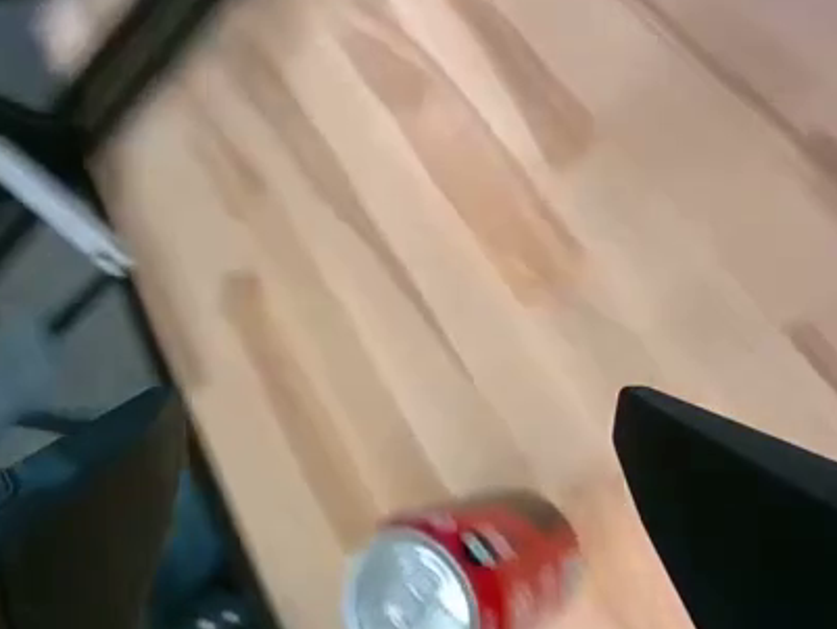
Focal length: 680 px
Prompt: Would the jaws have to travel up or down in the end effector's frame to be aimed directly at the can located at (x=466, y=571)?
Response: Down.

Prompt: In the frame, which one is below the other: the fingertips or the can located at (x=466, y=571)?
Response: The can located at (x=466, y=571).

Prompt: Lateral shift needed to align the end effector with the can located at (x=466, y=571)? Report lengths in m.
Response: Right 0.028 m.

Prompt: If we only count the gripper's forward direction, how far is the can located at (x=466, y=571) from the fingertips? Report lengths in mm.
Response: 91 mm.

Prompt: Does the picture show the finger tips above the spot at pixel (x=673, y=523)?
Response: Yes.

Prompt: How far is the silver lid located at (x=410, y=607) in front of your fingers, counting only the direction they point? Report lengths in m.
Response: 0.089 m.

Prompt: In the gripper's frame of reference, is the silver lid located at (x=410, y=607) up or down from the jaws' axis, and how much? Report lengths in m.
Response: Down 0.127 m.

